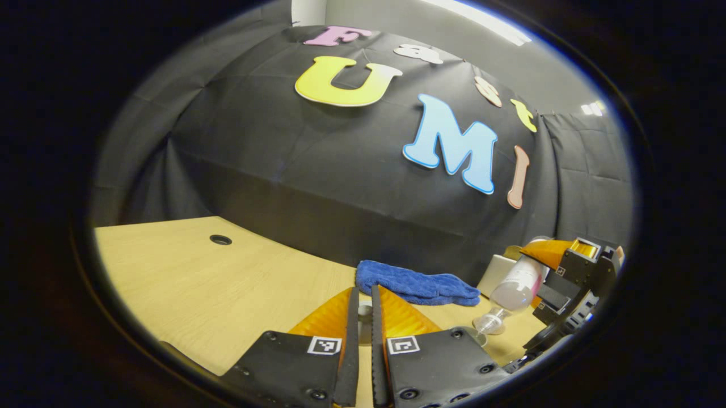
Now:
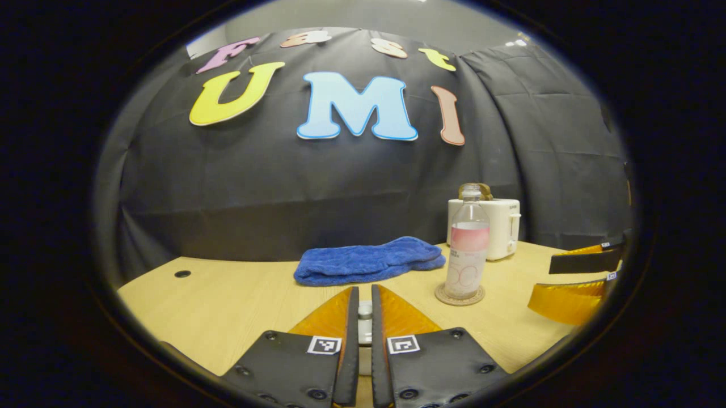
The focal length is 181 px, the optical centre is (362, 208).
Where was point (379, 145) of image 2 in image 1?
[462, 189]
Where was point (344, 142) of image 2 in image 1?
[437, 175]
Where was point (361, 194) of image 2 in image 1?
[433, 226]
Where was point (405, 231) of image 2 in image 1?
[449, 269]
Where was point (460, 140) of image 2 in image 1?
[519, 204]
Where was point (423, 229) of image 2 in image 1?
[462, 272]
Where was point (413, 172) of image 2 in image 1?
[477, 220]
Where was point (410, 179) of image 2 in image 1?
[473, 226]
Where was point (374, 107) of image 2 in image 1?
[469, 152]
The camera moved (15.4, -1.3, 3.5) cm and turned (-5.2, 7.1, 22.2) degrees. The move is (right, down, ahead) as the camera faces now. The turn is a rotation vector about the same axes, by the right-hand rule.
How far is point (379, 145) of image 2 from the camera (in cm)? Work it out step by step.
Match in image 1: (462, 189)
Lens distortion: too large to triangulate
Depth ~ 52.4 cm
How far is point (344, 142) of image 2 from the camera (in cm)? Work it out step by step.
Match in image 1: (437, 175)
Lens distortion: too large to triangulate
Depth ~ 49.8 cm
